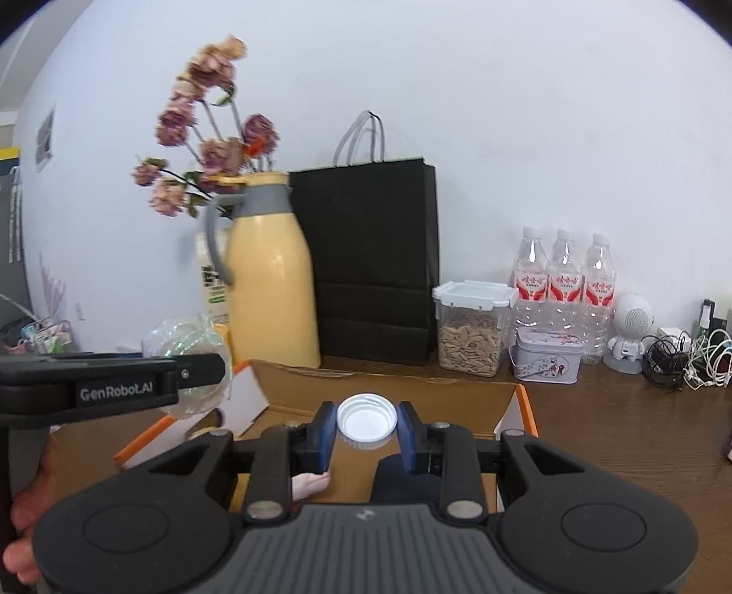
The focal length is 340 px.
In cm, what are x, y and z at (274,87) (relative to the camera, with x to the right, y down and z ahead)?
(-20.1, -52.7, 58.6)

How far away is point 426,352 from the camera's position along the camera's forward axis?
1.772ft

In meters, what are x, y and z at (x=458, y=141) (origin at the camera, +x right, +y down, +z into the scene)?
(0.161, -0.329, 0.517)

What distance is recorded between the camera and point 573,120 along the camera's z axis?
0.426m

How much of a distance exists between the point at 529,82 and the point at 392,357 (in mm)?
553

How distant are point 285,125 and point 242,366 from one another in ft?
1.701

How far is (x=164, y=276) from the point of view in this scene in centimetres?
88.0

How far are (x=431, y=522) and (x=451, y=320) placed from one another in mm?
461

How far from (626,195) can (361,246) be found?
1.592 ft

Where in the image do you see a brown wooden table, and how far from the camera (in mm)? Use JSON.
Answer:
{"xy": [618, 411], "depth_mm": 364}

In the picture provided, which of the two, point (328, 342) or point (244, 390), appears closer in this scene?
point (244, 390)

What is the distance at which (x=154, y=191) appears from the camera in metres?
0.491

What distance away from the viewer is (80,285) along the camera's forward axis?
44.33 inches

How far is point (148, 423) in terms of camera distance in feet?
1.276

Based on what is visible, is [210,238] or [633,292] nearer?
[210,238]

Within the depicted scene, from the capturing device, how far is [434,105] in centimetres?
50.6

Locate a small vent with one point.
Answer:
(45, 140)

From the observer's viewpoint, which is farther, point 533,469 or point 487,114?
point 487,114

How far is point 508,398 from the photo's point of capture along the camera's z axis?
13.18 inches
